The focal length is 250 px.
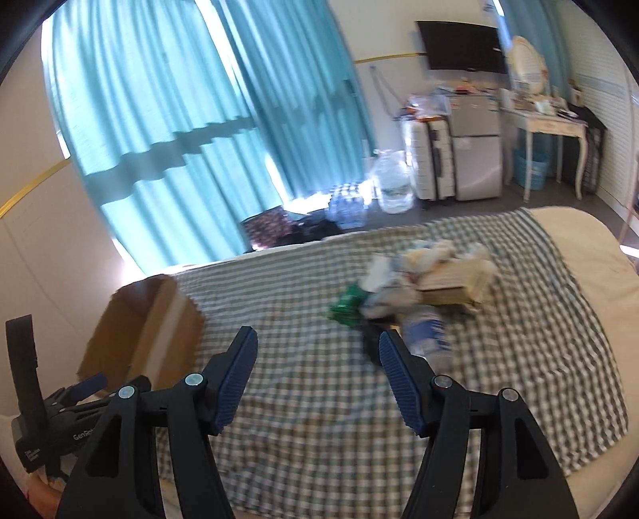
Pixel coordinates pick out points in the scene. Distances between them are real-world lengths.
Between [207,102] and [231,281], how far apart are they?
1371 mm

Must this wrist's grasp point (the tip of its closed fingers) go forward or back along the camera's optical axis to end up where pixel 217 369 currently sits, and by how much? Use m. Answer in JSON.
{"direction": "back", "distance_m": 0.048}

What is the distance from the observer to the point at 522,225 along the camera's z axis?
1.275ft

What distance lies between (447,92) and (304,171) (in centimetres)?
135.9

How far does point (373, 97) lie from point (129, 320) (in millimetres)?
1926

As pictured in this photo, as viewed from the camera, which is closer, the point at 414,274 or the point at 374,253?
the point at 414,274

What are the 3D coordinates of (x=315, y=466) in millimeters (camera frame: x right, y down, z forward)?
(-4, 249, 235)

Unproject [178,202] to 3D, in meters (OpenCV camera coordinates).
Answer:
(-0.666, -0.312, 1.005)

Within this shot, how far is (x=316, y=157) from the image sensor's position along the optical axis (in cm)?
193.5

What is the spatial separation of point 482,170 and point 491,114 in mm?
418

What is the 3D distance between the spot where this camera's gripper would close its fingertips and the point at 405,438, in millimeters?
219

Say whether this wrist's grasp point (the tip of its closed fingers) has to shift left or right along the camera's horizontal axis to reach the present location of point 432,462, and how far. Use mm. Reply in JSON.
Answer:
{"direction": "right", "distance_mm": 27}

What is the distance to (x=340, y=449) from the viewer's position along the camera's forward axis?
24.5 centimetres

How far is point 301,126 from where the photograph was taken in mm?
1764

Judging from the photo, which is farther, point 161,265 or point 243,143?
point 243,143

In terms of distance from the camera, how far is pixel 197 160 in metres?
1.131

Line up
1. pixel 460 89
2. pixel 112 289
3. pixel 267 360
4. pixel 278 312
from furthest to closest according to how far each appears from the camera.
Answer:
pixel 460 89 → pixel 112 289 → pixel 278 312 → pixel 267 360

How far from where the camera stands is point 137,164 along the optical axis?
30.59 inches

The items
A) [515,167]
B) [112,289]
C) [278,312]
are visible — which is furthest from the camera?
[515,167]

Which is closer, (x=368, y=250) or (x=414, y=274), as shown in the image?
(x=414, y=274)

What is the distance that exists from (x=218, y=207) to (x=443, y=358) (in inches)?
52.90

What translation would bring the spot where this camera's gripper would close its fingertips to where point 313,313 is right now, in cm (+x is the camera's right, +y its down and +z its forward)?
(-1.2, 4.4, 30.1)

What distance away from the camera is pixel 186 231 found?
3.466 feet

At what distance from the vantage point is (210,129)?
1268 mm

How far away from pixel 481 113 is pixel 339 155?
3.859 ft

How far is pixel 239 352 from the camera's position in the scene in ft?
0.301

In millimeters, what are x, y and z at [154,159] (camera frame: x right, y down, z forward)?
(-742, -490, 851)
